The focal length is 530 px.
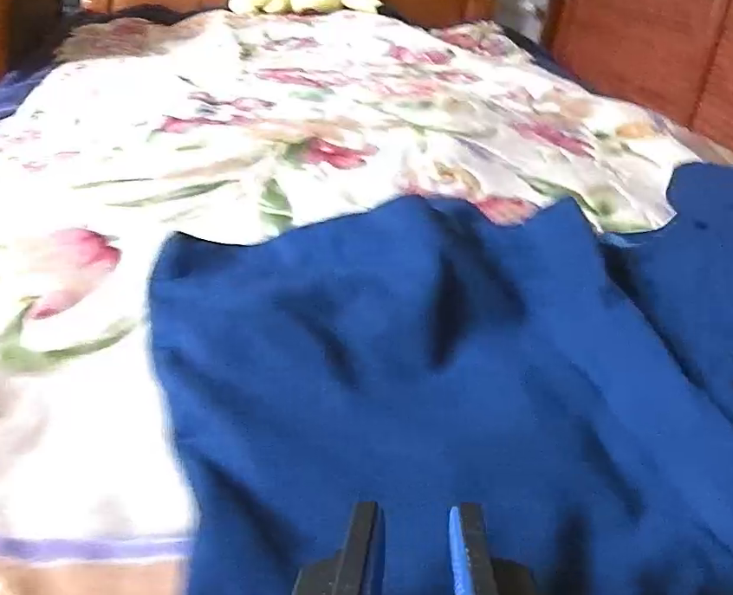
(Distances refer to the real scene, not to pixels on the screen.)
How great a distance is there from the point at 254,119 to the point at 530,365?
1.687 feet

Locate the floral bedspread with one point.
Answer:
(23, 329)

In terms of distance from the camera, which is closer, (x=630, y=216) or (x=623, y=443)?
(x=623, y=443)

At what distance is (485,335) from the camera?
0.286 meters

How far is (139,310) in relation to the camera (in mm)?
323

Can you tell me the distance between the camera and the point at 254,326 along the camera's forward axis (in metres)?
0.271

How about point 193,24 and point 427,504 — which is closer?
point 427,504

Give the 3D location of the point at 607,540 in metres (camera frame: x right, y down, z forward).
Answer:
(0.092, 0.091, 0.175)

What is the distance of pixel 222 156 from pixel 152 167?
7.3 cm

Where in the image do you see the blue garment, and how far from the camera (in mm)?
[518, 364], 267 mm

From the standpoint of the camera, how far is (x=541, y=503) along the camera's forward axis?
0.625ft

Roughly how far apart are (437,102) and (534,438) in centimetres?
64.2

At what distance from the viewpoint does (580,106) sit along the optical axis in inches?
33.19

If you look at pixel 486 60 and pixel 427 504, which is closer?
pixel 427 504

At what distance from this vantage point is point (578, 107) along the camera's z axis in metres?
0.840

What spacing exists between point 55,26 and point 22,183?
3.302 feet

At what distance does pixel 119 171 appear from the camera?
50.5cm

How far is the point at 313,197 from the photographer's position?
0.470 m

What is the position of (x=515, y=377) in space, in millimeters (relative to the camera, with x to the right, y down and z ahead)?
(74, 39, 259)
